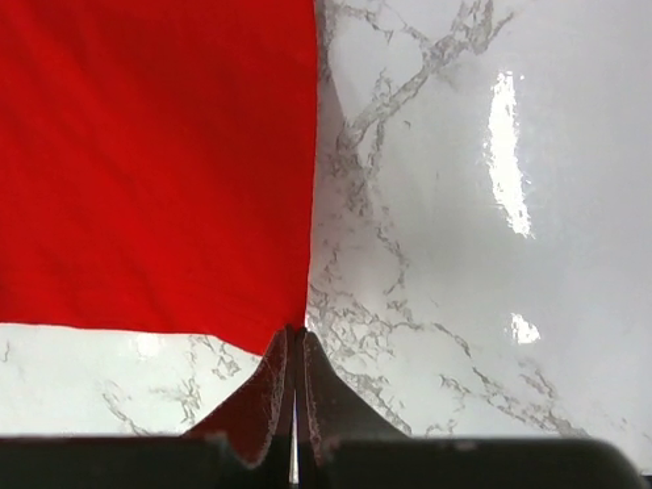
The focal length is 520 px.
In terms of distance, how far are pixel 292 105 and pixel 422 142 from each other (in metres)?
0.041

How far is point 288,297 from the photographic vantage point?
0.587ft

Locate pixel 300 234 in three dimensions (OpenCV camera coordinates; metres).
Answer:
(-0.009, -0.003, 0.171)

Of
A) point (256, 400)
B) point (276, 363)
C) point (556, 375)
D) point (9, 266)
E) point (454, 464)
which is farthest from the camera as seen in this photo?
point (9, 266)

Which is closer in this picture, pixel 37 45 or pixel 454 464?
pixel 454 464

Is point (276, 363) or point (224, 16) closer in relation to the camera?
point (276, 363)

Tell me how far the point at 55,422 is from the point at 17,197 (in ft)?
0.369

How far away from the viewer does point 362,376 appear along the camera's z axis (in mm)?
192

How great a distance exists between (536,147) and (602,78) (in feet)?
0.079

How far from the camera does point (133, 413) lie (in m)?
0.222

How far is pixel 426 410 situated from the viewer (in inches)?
7.56

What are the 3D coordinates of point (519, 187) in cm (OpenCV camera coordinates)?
(5.9, -1.7, 15.9)

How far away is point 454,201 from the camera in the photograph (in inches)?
6.48

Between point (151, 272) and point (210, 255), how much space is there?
0.027 m

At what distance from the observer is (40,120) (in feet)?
0.581

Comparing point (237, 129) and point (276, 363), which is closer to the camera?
point (276, 363)

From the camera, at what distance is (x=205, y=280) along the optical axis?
0.606 ft

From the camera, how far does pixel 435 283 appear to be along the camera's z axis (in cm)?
17.5

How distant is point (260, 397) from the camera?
0.093 m

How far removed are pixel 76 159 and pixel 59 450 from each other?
16.9 cm

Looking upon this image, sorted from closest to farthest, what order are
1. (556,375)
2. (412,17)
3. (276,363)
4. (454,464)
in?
(454,464), (276,363), (412,17), (556,375)

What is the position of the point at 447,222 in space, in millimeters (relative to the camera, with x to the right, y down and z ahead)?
(39, -7, 167)

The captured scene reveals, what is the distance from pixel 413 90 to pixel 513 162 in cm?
3.7
